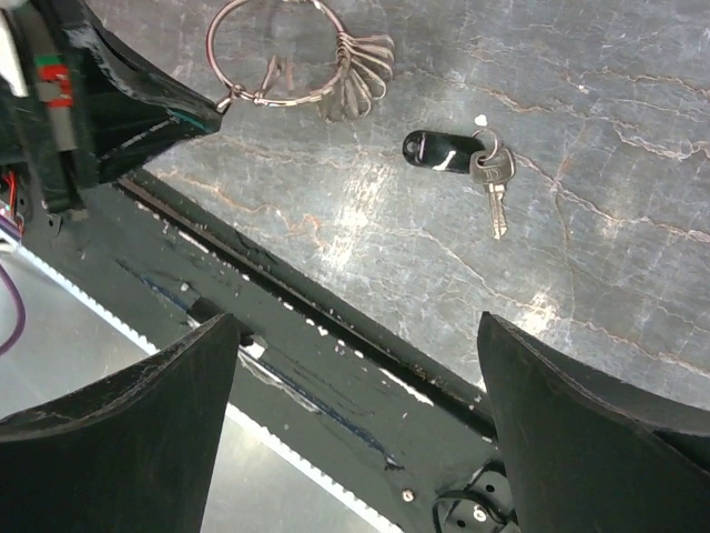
Prompt: What lateral offset separates the silvery key @ (495, 189) from the gripper's fingertips? Reply in plain English.
Response: It's 8.1 centimetres right.

Prompt: What is the remaining forward travel for the fingers to reach the silvery key @ (495, 189)? Reply in plain English.
Response: 13.3 centimetres.

